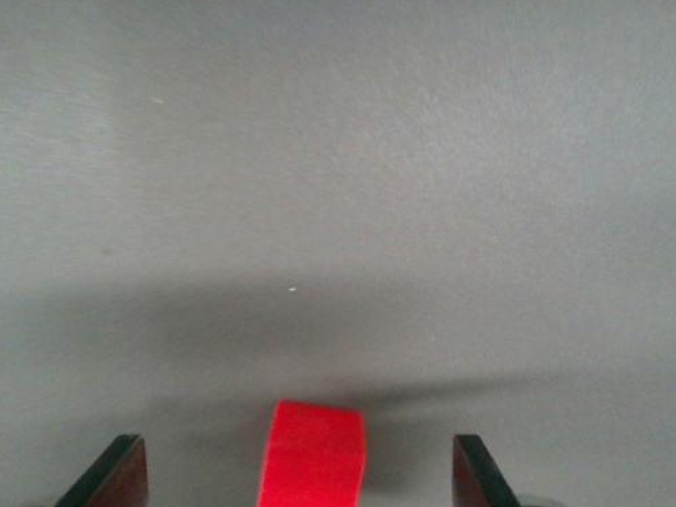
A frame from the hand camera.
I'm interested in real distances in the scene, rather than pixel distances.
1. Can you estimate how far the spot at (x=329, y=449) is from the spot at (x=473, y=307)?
about 7.8cm
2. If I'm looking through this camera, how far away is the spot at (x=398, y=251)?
about 20.4cm
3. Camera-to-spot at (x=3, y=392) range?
about 20.8cm
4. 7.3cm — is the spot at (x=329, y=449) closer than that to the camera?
no
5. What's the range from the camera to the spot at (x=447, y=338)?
about 20.9cm
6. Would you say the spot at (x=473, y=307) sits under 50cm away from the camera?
yes
